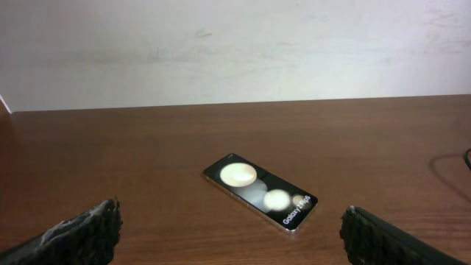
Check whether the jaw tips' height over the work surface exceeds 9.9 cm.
Yes.
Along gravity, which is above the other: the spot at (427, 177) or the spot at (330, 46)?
It's the spot at (330, 46).
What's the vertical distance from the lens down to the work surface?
It's 25.0 cm up.
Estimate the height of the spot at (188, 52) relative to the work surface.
It's 13.3 cm up.
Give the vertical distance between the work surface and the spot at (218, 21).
Its height is 19.7 cm.
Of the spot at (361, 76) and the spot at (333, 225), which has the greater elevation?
It's the spot at (361, 76).
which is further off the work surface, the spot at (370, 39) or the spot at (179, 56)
The spot at (370, 39) is higher.
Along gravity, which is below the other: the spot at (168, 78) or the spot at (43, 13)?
The spot at (168, 78) is lower.
